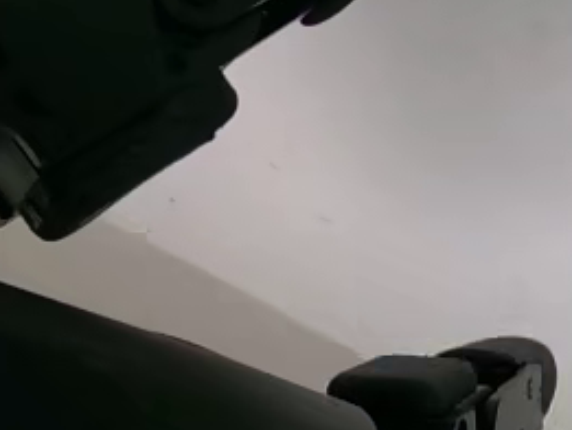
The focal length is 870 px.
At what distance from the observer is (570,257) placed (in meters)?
0.40

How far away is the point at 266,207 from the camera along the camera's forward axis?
0.51 m

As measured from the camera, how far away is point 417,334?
0.60 metres

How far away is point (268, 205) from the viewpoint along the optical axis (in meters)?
0.51

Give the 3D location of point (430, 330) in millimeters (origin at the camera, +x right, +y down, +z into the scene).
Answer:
(97, 77, 580)

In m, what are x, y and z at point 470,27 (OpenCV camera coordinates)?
(0.062, -0.063, 0.289)

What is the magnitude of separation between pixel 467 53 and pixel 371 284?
26.7 centimetres

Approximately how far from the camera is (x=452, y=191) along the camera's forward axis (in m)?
0.40

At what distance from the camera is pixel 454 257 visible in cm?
45.9

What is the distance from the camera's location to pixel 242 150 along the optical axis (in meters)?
0.45

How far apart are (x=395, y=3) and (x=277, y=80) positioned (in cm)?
9.1

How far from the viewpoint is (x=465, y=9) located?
0.926 ft

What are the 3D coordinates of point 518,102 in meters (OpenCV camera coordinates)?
(0.085, -0.041, 0.314)

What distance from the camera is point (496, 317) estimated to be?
0.51 meters
